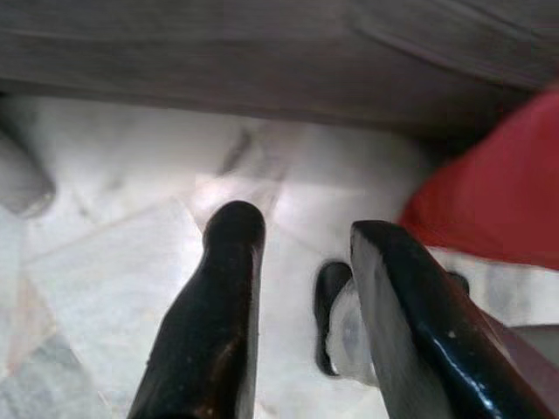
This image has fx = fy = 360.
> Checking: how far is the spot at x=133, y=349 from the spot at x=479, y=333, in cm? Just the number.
65.9
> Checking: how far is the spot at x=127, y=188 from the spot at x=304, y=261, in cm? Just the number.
33.9
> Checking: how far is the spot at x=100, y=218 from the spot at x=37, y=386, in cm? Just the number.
30.6
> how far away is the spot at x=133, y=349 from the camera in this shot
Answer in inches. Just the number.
24.0
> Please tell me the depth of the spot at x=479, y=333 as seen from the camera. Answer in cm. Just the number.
6.1
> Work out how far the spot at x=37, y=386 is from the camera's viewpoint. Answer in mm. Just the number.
609
